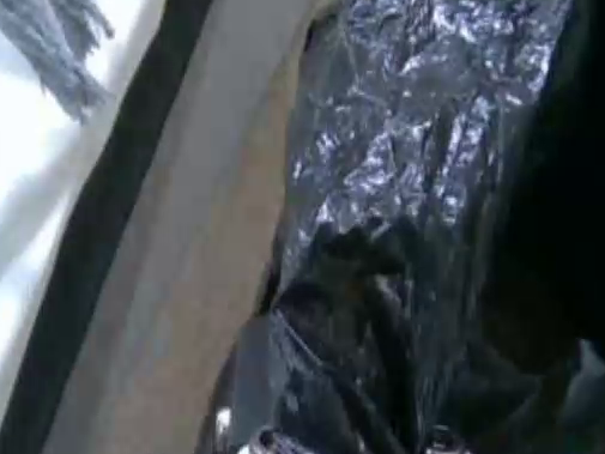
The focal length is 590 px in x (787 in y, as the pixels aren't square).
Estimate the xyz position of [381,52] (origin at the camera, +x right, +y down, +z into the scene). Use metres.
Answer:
(0.016, -0.027, 0.126)

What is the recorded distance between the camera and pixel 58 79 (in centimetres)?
24.0

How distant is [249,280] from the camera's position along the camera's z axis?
0.62m

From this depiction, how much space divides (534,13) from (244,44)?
22.55 inches

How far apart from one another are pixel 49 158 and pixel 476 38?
0.626ft

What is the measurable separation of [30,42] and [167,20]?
0.755 feet

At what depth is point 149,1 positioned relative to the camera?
31.7 centimetres

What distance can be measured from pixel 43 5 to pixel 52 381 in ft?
0.66

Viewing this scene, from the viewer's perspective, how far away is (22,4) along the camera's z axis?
220 millimetres

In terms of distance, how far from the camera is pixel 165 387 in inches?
22.97

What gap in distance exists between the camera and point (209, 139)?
648 mm

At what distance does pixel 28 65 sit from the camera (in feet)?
0.78

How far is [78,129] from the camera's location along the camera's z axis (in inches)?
10.22

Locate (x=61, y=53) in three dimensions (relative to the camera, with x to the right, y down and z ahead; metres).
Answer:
(-0.097, -0.052, 0.237)

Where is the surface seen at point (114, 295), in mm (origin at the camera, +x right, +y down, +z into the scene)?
(-179, 49, 550)

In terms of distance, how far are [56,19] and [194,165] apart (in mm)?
391

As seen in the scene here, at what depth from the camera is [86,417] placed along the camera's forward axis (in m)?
0.54
